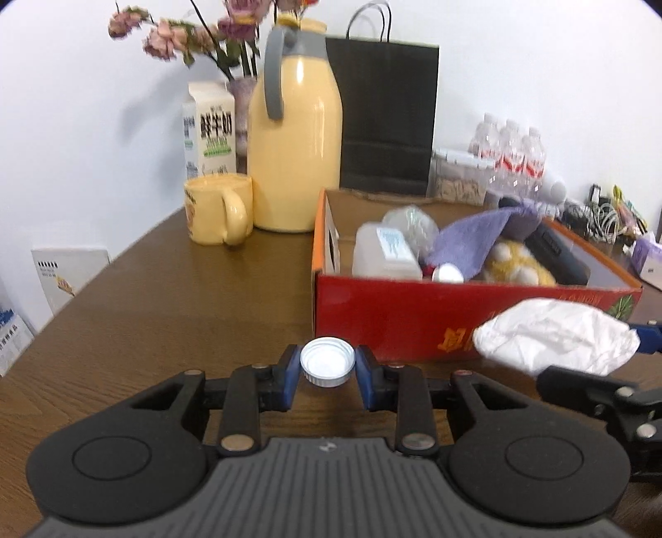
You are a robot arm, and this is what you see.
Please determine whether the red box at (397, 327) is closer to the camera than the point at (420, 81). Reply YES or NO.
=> YES
